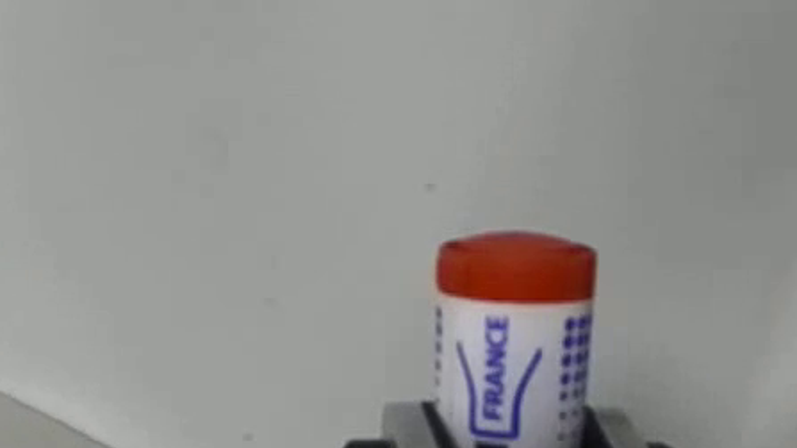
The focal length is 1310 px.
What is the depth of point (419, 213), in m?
0.289
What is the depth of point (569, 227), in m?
0.300
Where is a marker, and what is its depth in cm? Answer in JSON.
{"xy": [510, 275], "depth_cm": 15.7}
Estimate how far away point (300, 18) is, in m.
0.261
